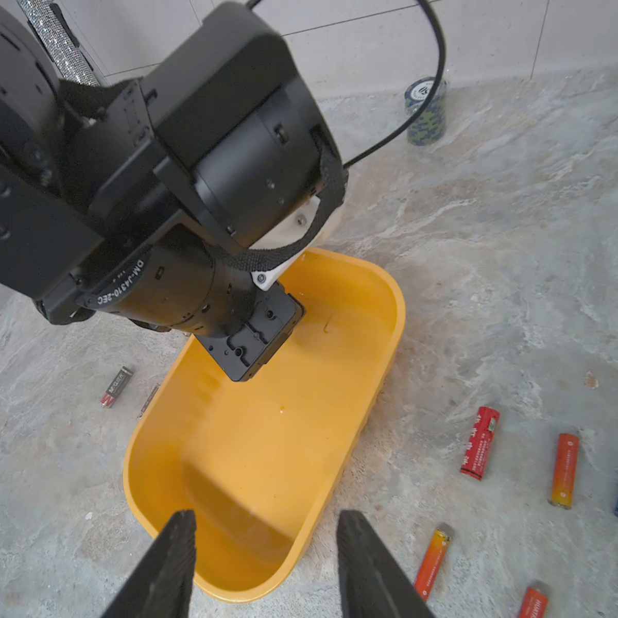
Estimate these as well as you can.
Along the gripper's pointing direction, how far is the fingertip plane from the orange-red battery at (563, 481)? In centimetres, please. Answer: 9.5
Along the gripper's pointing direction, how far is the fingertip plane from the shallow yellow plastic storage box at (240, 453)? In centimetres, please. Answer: 17.8
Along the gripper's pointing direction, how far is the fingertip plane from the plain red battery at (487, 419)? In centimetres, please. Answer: 13.3
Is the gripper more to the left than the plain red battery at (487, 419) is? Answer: yes
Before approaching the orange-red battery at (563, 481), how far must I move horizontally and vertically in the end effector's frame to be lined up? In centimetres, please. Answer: 18.9 right; 9.2 down
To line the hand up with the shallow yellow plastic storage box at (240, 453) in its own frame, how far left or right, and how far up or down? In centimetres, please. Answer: 2.4 left; 15.5 down
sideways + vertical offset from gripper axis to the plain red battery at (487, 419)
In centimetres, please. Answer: 15.8 right; 7.8 down
